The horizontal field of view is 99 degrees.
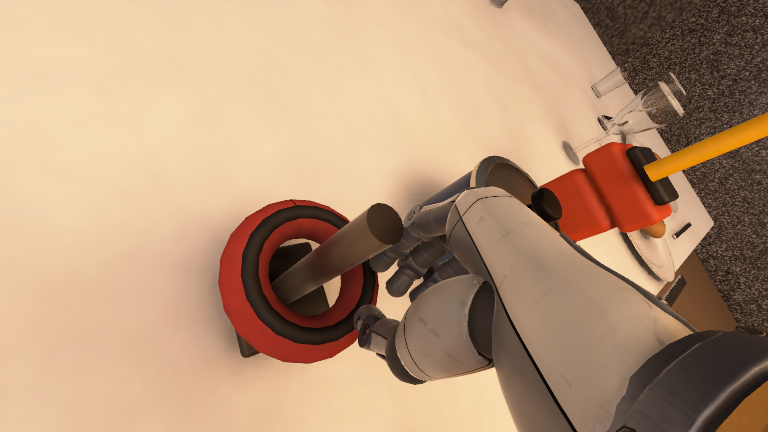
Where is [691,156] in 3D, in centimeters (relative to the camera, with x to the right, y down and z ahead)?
(31.4, -6.1, 33.7)

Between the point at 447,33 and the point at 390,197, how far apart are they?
1.490 feet

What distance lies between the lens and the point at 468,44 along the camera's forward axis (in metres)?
0.69

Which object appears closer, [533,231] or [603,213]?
[533,231]

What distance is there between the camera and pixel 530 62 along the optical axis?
35.32 inches

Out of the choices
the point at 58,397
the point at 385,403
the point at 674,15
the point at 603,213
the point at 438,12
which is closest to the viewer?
the point at 58,397

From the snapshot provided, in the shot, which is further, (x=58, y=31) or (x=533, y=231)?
(x=58, y=31)

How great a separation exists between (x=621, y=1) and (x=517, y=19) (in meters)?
5.25

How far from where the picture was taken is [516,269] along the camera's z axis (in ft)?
0.29

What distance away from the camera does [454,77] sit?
1.938 ft

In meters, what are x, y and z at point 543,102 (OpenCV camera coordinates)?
(0.399, -0.284, 0.824)

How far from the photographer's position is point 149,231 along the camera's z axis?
225 mm

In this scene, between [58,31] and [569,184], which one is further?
[569,184]

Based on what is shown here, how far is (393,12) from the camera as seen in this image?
55.6 centimetres

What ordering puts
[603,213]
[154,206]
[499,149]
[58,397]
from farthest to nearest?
[499,149] → [603,213] → [154,206] → [58,397]

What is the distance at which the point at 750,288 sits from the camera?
399.1cm

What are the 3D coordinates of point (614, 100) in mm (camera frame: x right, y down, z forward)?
(959, -481, 1372)

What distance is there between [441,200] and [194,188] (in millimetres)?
222

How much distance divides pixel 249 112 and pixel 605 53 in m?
2.09

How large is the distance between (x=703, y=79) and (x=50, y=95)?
5.93 metres

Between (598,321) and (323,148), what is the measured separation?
0.31 meters

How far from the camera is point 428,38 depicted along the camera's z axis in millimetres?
593

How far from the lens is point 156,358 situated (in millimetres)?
200
